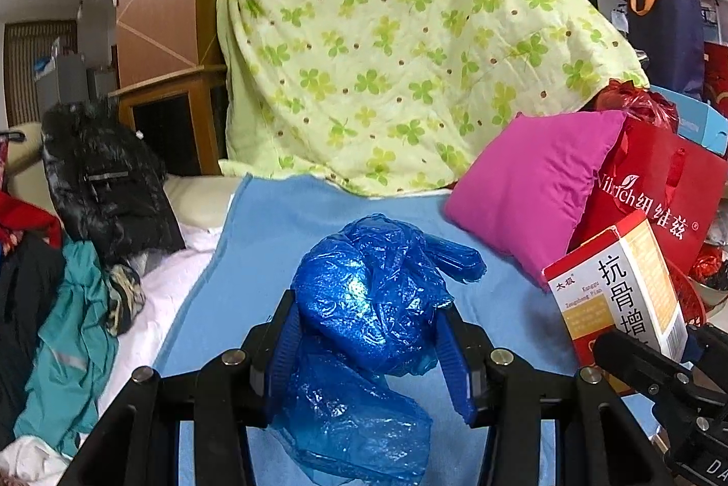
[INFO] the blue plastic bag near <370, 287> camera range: 104mm
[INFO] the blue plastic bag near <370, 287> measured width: 51mm
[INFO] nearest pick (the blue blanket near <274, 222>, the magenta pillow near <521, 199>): The magenta pillow
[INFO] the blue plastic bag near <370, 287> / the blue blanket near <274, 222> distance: 692mm
